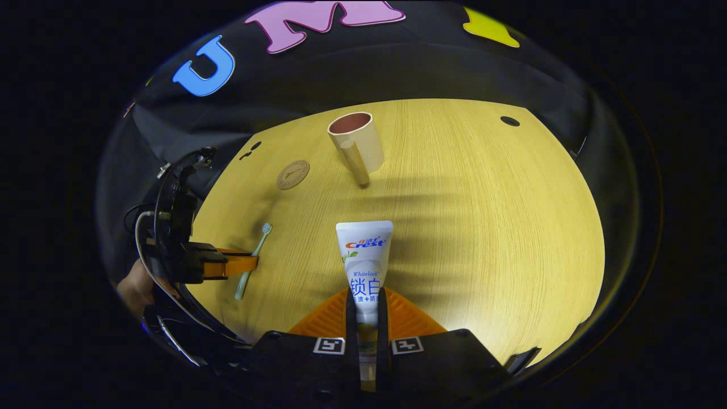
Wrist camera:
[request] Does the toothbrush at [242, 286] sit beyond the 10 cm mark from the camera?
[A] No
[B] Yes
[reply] [B]
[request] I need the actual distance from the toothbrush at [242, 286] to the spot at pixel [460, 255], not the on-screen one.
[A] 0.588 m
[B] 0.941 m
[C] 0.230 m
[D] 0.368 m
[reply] [D]
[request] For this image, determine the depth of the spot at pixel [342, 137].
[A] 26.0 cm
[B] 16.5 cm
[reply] [A]
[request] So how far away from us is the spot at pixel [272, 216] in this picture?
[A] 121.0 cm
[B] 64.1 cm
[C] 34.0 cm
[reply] [C]
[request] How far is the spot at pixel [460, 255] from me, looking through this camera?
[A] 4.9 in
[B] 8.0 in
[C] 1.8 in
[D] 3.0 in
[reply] [B]
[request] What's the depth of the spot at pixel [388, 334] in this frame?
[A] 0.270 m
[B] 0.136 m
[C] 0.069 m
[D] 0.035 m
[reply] [C]
